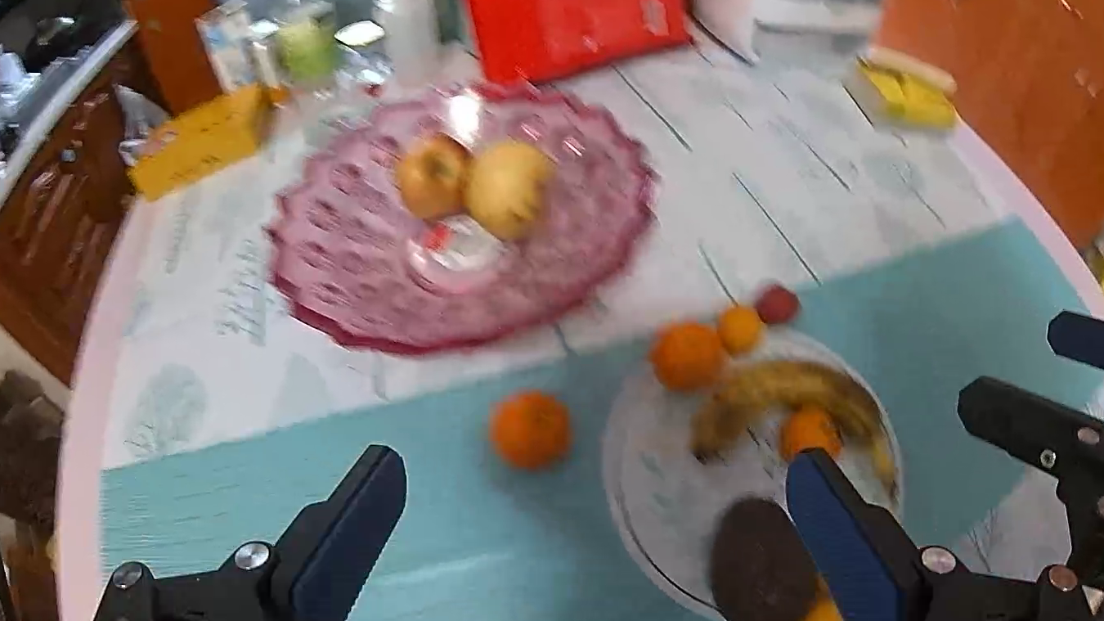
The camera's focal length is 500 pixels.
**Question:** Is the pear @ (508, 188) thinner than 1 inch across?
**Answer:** No

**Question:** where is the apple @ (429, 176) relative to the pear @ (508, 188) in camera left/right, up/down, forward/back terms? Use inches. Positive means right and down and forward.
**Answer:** [-2.5, -0.6, +0.5]

